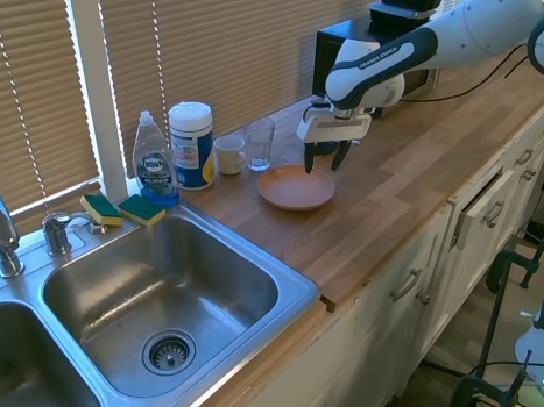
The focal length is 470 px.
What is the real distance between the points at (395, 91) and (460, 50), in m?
0.200
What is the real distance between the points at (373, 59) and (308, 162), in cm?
35.4
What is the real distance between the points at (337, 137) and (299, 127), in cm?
10.7
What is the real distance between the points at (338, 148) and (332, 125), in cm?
10.2
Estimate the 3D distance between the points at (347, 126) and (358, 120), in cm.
3.3
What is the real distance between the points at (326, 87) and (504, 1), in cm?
34.8
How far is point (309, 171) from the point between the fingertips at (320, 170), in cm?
4.9
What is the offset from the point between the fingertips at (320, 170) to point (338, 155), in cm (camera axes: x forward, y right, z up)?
-0.5, 4.4, 3.9
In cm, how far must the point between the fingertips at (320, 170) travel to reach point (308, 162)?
6.2
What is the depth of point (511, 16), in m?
0.710
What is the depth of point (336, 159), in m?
1.212
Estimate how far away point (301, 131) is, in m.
1.103
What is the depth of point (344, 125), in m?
1.138
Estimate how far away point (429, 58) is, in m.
0.812
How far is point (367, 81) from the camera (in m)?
0.894
